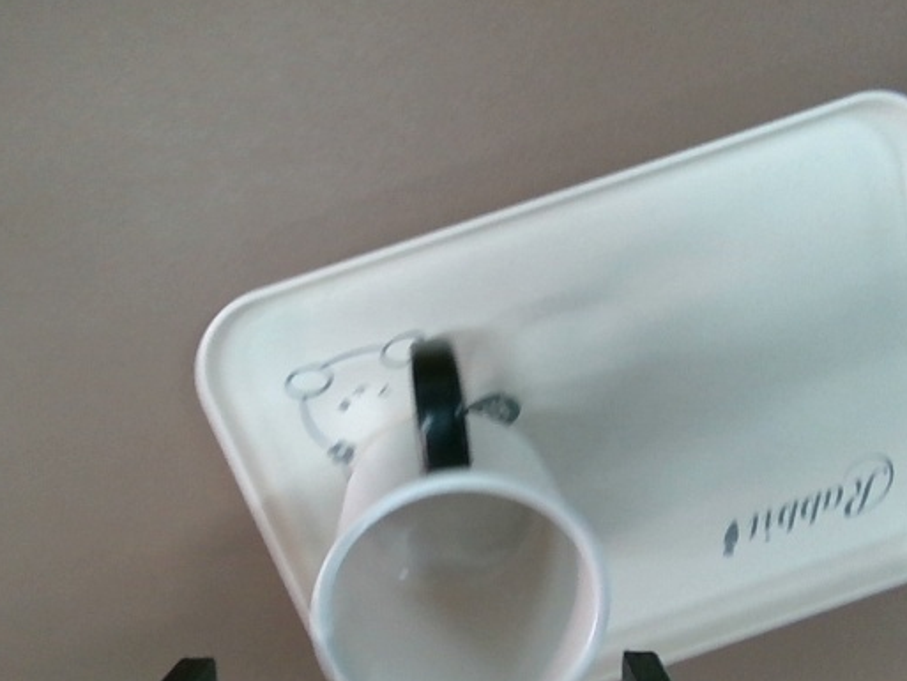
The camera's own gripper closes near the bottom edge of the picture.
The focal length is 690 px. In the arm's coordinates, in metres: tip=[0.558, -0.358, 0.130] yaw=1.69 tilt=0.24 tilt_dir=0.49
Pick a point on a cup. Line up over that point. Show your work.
Cup: at (458, 616)
Where the gripper would land: (414, 460)
Offset right in the picture ≈ 0.015 m
Offset up in the picture ≈ -0.059 m
Picture right, in the arm's axes = (cos(yaw), sin(yaw)) = (cos(1.69), sin(1.69)) = (-0.119, 0.993)
Picture up, in the arm's axes = (-sin(yaw), cos(yaw)) = (-0.993, -0.119)
Move = offset right × picture right + offset up × picture up = 0.015 × (-0.119, 0.993) + (-0.059) × (-0.993, -0.119) = (0.057, 0.022) m
New position = tip + move = (0.558, -0.358) + (0.057, 0.022) = (0.615, -0.336) m
Length of the move = √(0.057² + 0.022²) = 0.061 m
Lined up already (within 0.02 m)? 0.061 ≥ 0.02, so no
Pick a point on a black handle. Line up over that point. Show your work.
Black handle: at (439, 402)
Where the gripper would land: (414, 460)
Offset right in the picture ≈ 0.009 m
Offset up in the picture ≈ 0.047 m
Picture right, in the arm's axes = (cos(yaw), sin(yaw)) = (cos(1.69), sin(1.69)) = (-0.119, 0.993)
Picture up, in the arm's axes = (-sin(yaw), cos(yaw)) = (-0.993, -0.119)
Move = offset right × picture right + offset up × picture up = 0.009 × (-0.119, 0.993) + 0.047 × (-0.993, -0.119) = (-0.048, 0.003) m
New position = tip + move = (0.558, -0.358) + (-0.048, 0.003) = (0.510, -0.355) m
Length of the move = √((-0.048)² + 0.003²) = 0.048 m
Lined up already (within 0.02 m)? 0.048 ≥ 0.02, so no
